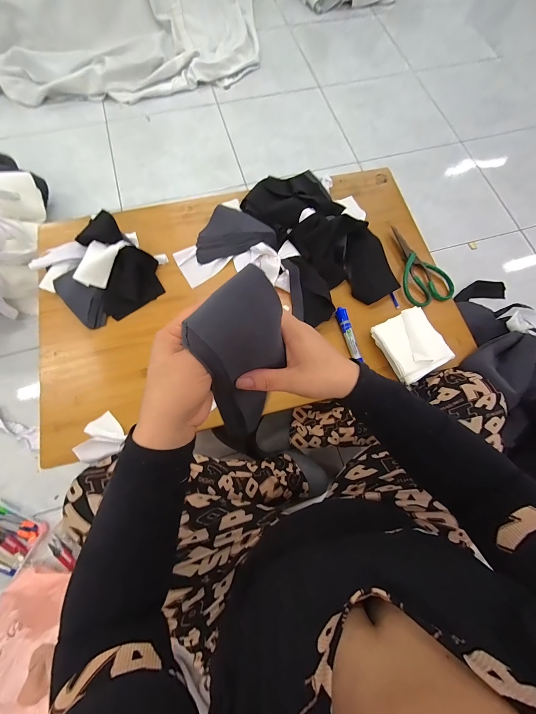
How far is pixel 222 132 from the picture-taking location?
981 millimetres

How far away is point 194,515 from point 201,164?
1.047 m

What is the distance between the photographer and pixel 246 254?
566 millimetres

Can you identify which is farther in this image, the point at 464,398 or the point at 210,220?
the point at 210,220

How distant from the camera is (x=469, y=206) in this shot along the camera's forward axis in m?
0.933

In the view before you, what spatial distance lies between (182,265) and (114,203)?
0.537 m

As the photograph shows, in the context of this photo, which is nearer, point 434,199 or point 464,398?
point 464,398

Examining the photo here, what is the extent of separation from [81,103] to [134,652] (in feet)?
4.921

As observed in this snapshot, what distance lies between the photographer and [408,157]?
1.006 meters

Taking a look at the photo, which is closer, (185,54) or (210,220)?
(210,220)

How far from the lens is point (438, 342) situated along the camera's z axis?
48.5 cm

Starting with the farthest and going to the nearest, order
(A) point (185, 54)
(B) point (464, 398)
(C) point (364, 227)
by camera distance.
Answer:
1. (A) point (185, 54)
2. (C) point (364, 227)
3. (B) point (464, 398)

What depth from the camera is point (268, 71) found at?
111.7 cm

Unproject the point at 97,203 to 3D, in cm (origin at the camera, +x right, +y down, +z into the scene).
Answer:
(-53.7, -48.2, 88.2)

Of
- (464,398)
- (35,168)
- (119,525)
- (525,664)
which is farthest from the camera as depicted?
(35,168)

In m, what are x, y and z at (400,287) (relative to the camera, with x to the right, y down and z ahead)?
(0.264, -0.139, 0.560)

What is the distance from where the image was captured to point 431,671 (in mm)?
177

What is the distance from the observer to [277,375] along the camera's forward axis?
0.253m

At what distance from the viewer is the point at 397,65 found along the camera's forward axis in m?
1.248

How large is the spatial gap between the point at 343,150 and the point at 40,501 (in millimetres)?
1361

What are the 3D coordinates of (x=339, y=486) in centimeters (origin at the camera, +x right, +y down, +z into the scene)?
(12.1, 21.8, 47.3)

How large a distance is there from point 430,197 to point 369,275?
0.706 meters

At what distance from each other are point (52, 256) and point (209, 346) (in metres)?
0.524
